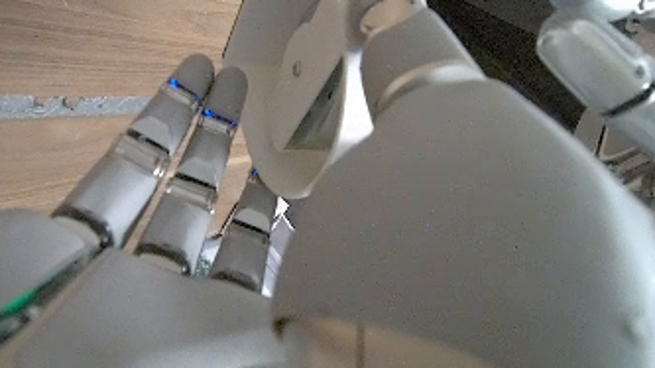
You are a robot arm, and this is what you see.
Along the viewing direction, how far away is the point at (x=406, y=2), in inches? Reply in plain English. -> The point at (x=406, y=2) is at a depth of 4.3in.
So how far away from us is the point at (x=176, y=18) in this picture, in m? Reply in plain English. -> In this image, the depth of the point at (x=176, y=18) is roughly 0.381m.
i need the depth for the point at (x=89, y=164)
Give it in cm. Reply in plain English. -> The range from the camera to the point at (x=89, y=164) is 39.7cm.
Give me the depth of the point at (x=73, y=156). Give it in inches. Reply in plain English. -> The distance between the lens and the point at (x=73, y=156) is 14.7in.
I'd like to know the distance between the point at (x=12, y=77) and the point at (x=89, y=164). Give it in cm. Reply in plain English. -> A straight line from the point at (x=12, y=77) to the point at (x=89, y=164) would be 12.9cm long.
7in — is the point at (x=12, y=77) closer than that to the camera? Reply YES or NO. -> NO
